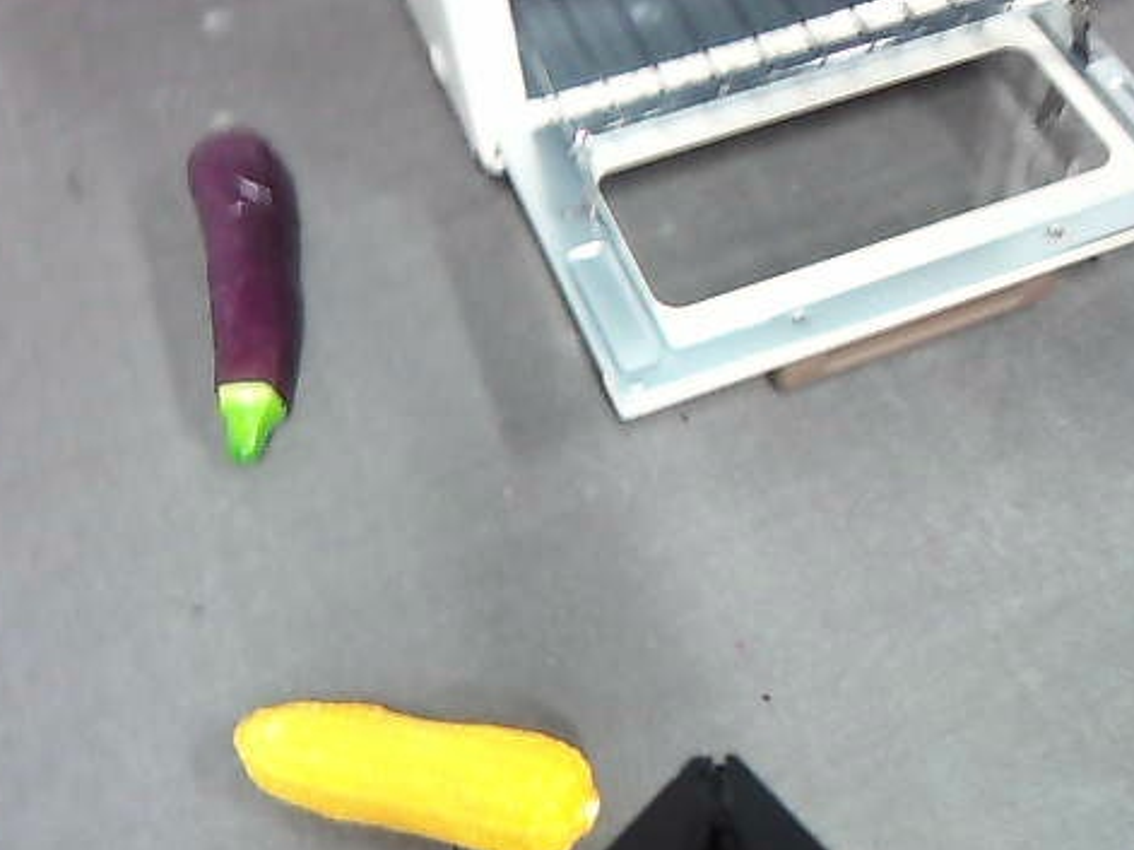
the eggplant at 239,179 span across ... 3.9 cm
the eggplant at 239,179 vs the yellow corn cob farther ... The eggplant
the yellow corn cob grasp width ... 3.8 cm
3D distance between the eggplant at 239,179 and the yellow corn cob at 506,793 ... 31.4 cm
